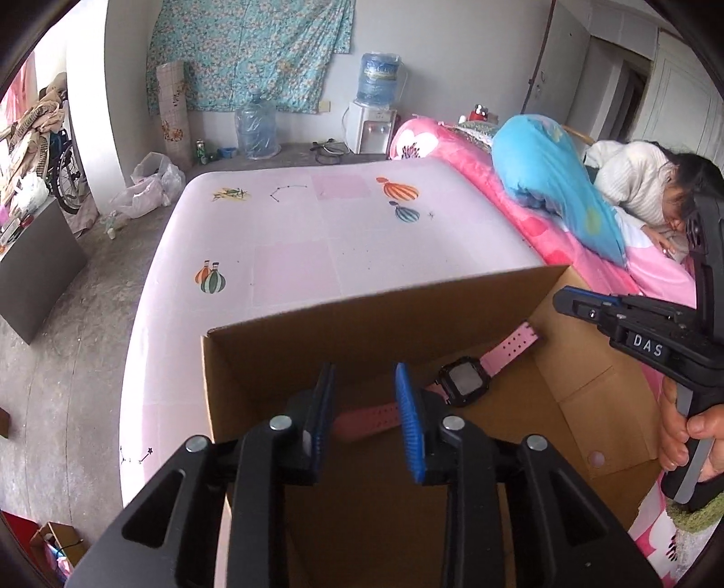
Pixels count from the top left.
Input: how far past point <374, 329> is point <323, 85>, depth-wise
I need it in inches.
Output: 50.5
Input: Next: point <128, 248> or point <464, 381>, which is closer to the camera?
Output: point <464, 381>
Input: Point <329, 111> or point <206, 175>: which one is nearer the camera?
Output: point <206, 175>
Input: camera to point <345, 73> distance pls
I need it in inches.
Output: 55.7
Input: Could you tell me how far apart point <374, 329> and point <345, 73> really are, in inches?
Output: 80.0
